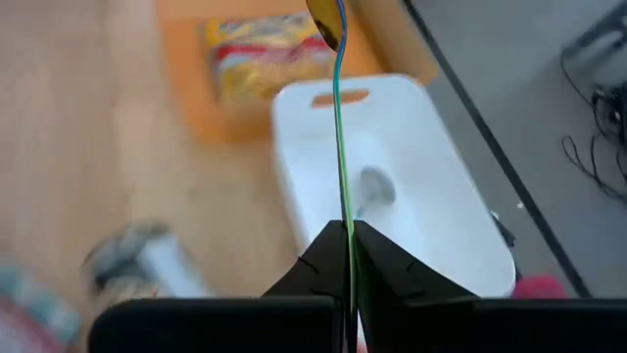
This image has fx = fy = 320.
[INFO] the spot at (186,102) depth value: 30.9 centimeters
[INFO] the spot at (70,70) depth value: 29.5 centimeters
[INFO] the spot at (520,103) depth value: 180.0 centimeters
